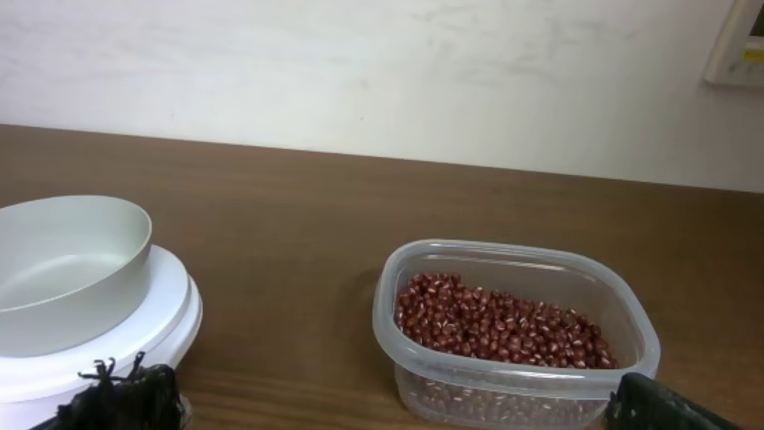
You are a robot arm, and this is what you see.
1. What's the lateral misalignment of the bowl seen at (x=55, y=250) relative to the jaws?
24.4 centimetres to the left
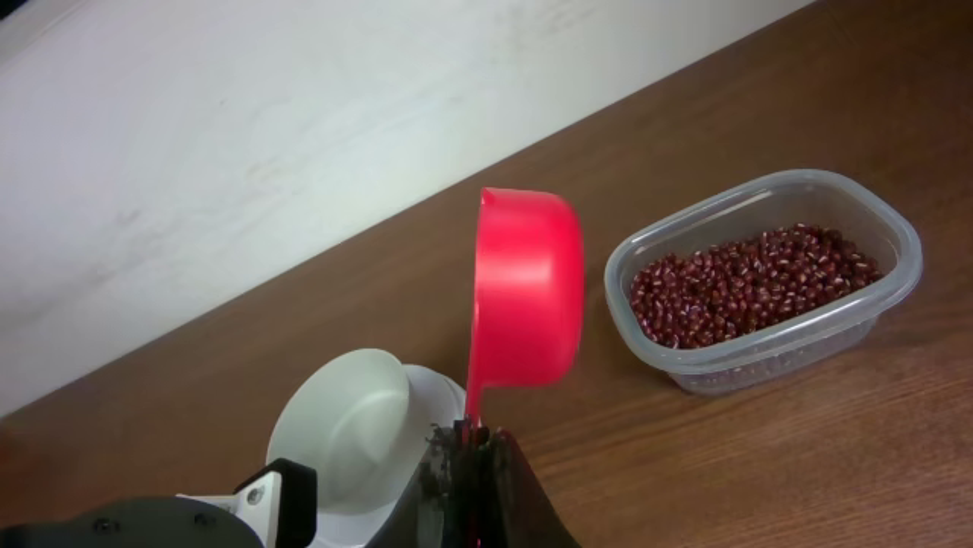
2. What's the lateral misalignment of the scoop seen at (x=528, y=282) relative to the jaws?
0.9 centimetres to the right
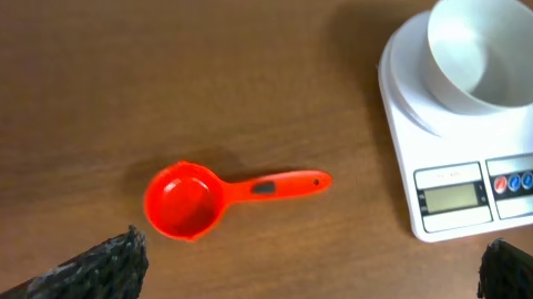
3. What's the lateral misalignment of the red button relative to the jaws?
16.7 centimetres to the right
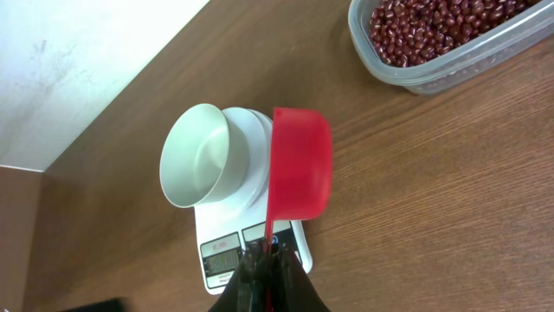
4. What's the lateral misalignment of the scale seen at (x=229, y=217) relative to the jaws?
5.5 centimetres to the left
